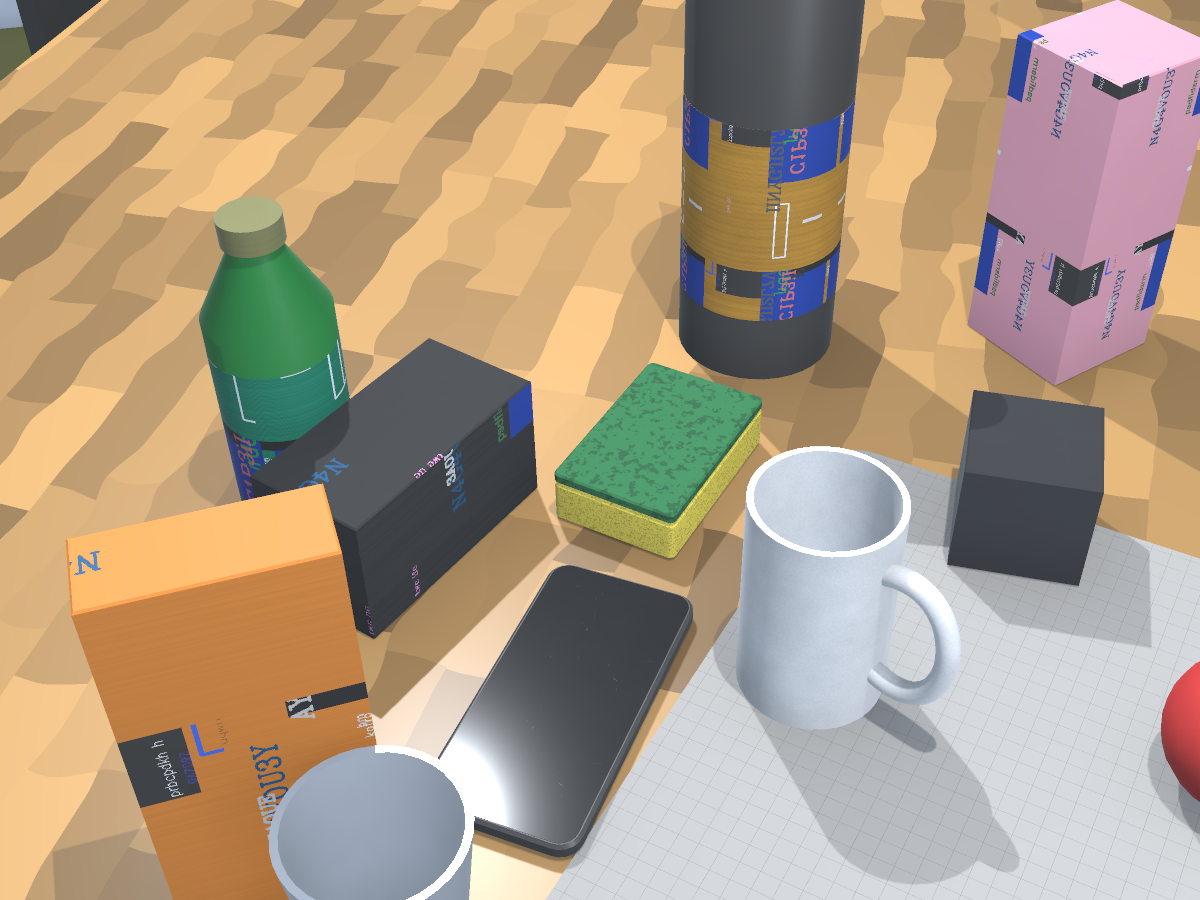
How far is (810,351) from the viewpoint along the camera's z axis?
0.841 meters

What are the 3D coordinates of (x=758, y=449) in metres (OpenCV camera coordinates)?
(0.084, 0.000, 0.796)

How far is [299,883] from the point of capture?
1.726 feet

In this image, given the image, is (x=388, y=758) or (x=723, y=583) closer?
(x=388, y=758)

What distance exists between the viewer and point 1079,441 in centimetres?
70.0

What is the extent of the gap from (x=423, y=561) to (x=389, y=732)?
3.46 inches

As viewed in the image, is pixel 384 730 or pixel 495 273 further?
pixel 495 273

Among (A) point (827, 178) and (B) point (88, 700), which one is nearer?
(B) point (88, 700)

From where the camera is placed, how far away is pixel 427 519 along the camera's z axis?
0.698m

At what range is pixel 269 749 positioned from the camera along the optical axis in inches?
20.73

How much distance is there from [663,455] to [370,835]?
263mm

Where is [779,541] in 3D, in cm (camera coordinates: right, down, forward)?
(7.0, 3.6, 59.1)

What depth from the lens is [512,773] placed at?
0.628m

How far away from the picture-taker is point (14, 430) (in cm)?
81.9

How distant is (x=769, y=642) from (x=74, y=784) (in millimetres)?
300

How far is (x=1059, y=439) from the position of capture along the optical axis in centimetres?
70.1

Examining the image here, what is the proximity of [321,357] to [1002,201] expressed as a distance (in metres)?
0.376
